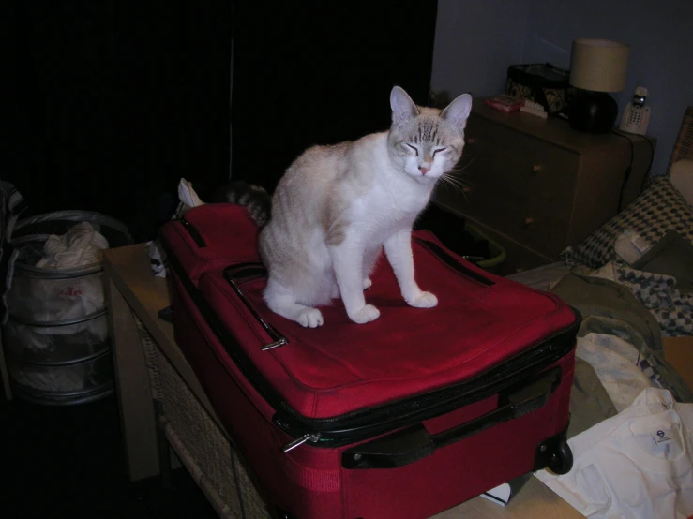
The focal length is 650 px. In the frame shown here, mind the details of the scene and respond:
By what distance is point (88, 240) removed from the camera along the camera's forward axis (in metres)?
2.05

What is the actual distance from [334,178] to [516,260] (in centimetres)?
179

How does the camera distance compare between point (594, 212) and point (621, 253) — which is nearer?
point (621, 253)

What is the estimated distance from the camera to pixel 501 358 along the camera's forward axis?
87 centimetres

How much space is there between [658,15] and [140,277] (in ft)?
7.31

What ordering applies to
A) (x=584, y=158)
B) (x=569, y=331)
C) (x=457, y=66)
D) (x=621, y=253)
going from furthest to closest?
(x=457, y=66)
(x=584, y=158)
(x=621, y=253)
(x=569, y=331)

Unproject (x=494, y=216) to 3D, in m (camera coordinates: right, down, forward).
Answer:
(0.64, -0.18, 2.79)

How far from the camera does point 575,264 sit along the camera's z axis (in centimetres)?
208

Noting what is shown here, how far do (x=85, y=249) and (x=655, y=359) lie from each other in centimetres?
163

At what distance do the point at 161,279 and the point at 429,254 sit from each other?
615mm

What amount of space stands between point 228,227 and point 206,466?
52 cm

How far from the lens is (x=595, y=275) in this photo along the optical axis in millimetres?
1761

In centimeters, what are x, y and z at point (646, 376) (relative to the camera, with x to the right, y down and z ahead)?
(66, 26, 144)

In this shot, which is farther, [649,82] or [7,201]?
[649,82]

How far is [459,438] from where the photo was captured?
83cm

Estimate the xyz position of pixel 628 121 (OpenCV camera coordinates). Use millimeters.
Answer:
(1129, -553, 2604)

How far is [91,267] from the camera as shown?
1959 mm

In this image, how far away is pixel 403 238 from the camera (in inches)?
44.2

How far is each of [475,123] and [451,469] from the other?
6.93ft

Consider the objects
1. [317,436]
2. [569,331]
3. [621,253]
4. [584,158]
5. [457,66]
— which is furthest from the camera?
[457,66]

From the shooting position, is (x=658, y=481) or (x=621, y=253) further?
(x=621, y=253)

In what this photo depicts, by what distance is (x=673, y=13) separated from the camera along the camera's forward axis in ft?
8.14

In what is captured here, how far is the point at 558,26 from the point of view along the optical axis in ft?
9.68
